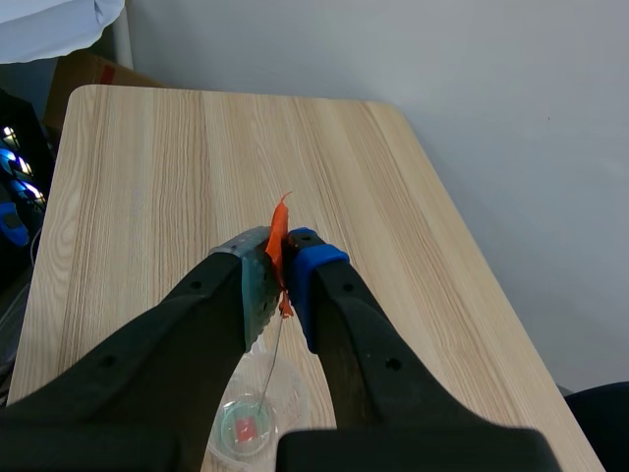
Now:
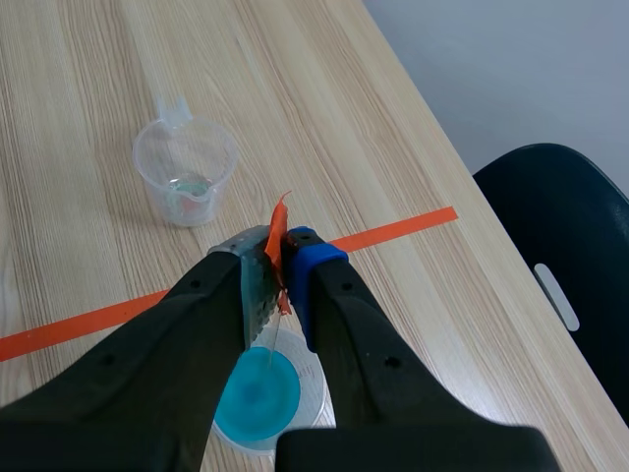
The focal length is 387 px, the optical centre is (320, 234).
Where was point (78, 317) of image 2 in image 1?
out of view
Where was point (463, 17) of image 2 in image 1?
[542, 196]
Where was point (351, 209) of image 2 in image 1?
hidden
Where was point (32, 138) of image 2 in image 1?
[97, 331]
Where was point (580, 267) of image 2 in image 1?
out of view
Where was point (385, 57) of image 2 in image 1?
[467, 249]
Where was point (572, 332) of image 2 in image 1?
out of view
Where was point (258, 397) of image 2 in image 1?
out of view
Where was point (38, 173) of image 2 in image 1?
hidden
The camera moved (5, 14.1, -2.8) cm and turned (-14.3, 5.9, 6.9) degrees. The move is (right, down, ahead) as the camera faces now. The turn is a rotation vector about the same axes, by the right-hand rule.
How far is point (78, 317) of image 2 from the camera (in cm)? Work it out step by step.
Same point in image 1: out of view, so can't triangulate
Depth ≈ 35.7 cm
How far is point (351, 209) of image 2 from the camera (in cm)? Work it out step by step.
Same point in image 1: hidden, so can't triangulate
Depth ≈ 48.8 cm
